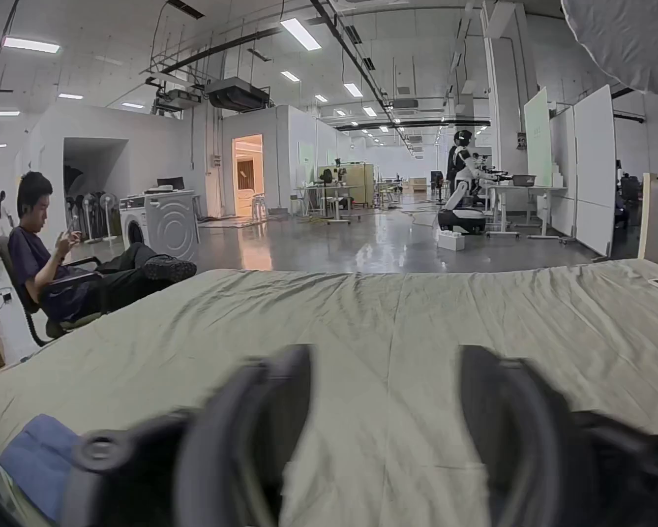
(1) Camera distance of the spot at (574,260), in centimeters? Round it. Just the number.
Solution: 211
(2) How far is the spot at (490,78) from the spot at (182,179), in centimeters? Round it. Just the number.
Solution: 805
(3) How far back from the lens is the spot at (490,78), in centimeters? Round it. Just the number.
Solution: 446
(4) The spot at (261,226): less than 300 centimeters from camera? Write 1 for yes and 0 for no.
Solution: 0
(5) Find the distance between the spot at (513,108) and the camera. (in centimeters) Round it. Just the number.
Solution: 428
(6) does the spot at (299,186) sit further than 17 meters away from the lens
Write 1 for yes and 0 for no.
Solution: 0
